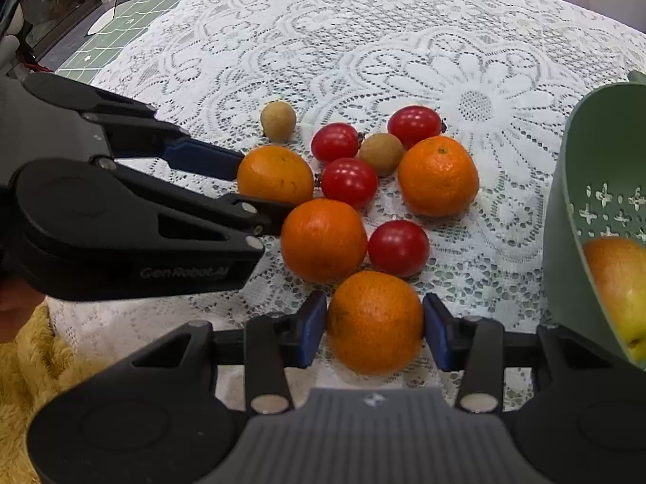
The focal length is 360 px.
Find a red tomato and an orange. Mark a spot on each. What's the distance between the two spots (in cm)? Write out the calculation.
Red tomato: at (397, 247), depth ≈ 17.3 cm
Orange: at (374, 312), depth ≈ 12.9 cm
Offset across the image ≈ 2.3 cm
Depth offset = 17.3 - 12.9 = 4.4 cm
Distance = sqrt(offset across the image^2 + depth offset^2) = sqrt(2.3^2 + 4.4^2) = 5.0 cm
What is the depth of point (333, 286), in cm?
18.6
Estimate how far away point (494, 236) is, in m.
0.201
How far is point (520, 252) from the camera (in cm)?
19.6
